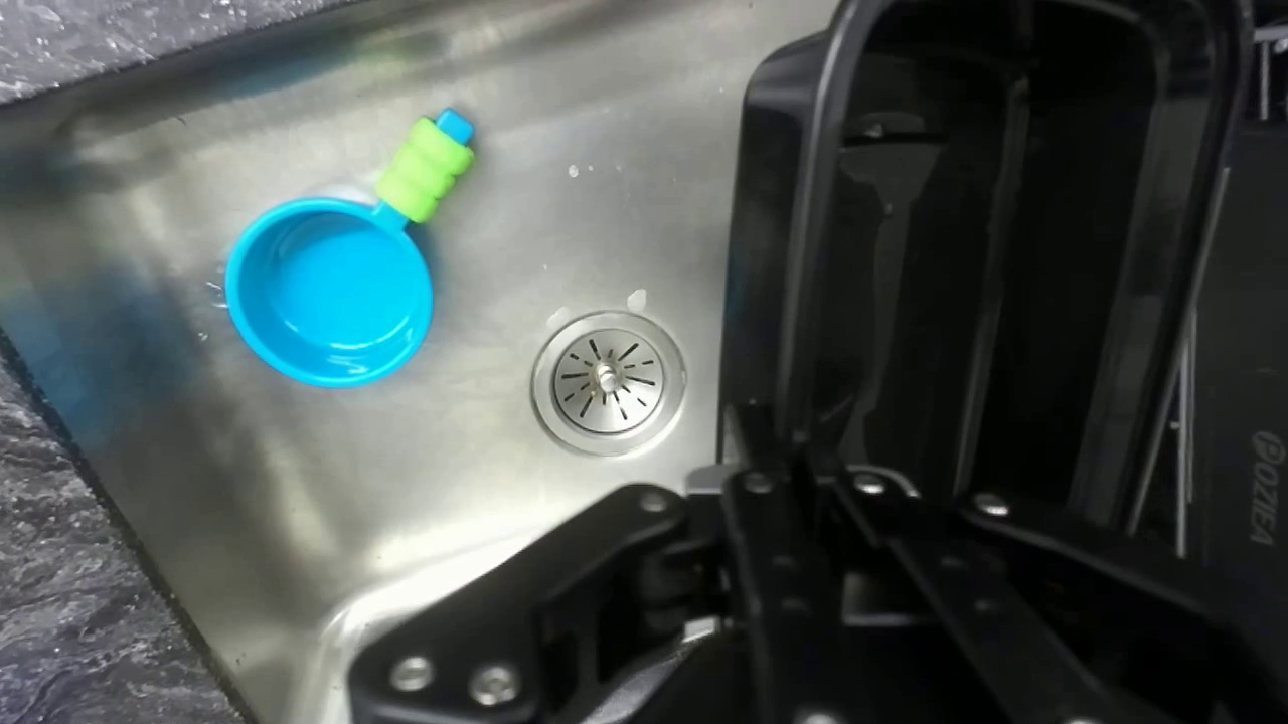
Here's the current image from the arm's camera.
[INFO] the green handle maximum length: 51 millimeters
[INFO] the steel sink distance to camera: 545 millimeters
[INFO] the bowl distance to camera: 481 millimeters
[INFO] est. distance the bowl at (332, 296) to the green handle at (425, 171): 119 millimeters
